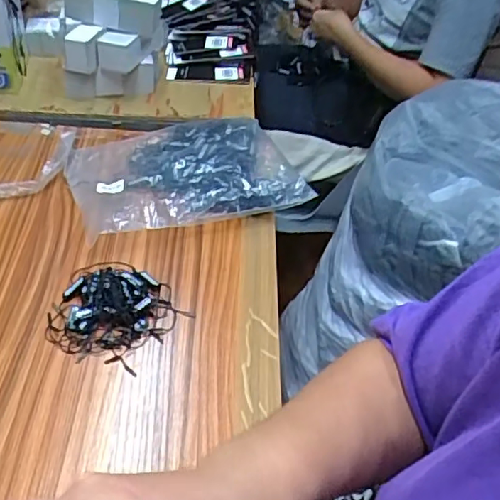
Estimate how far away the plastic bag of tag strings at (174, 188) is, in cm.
64.6
